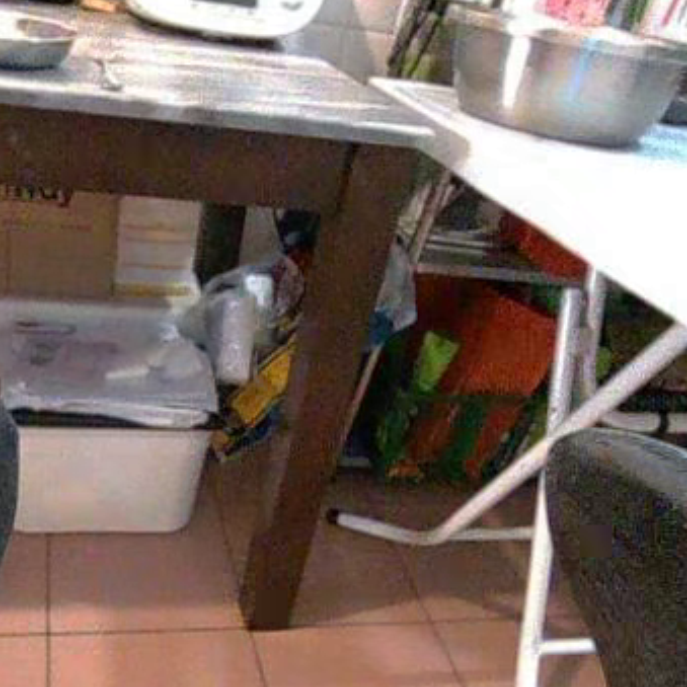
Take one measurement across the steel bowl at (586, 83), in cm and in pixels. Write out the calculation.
Actual span ~ 23.1 cm
Endpoints: (455, 61), (673, 98)
Span in pixels = sqrt((673 - 455)**2 + (98 - 61)**2) = 221 px
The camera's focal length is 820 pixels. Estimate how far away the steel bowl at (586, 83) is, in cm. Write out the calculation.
Depth = focal length * actual span / span in pixels = 820 * 23.1 / 221 = 85.7 cm
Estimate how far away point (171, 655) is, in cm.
112.4
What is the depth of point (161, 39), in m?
1.04
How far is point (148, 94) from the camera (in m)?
0.74
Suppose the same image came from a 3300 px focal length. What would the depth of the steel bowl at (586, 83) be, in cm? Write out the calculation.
Depth = focal length * actual span / span in pixels = 3300 * 23.1 / 221 = 344.9 cm
